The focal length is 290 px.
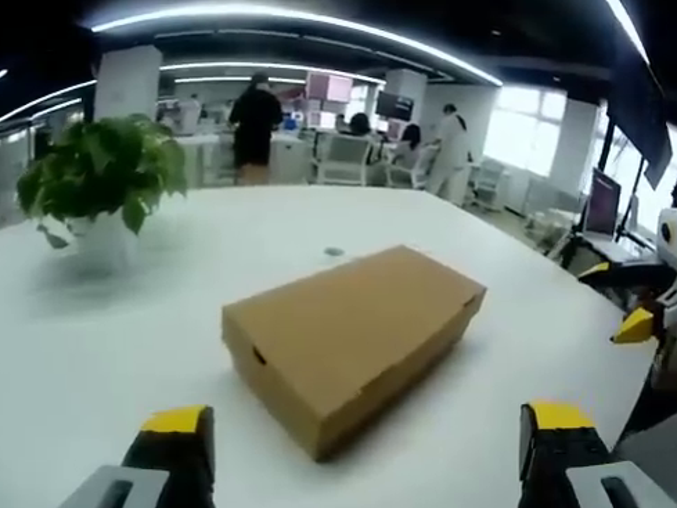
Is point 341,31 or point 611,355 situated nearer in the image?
point 611,355

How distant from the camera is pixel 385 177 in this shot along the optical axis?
10.855ft

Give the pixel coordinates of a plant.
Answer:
(100, 180)

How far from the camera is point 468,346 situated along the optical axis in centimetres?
38.2

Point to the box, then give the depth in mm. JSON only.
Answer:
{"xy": [352, 337], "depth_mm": 253}

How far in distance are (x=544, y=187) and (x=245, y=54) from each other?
6.24 m

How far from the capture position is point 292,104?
544.9 centimetres

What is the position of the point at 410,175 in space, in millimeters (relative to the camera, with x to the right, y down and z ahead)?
(805, -914, 3194)

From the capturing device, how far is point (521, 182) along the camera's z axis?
4.25m

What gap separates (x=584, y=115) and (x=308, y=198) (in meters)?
4.96

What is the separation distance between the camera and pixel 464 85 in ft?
16.61

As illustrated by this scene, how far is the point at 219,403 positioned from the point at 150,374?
101mm

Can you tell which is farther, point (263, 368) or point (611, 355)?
point (611, 355)

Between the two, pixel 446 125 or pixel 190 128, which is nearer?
pixel 446 125

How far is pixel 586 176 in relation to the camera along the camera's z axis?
3.21 m

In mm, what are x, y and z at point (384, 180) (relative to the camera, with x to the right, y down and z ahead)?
(522, -866, 3330)

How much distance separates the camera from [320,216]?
0.81 metres

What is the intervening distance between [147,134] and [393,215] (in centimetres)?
71.9

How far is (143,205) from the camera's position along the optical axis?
1.305ft
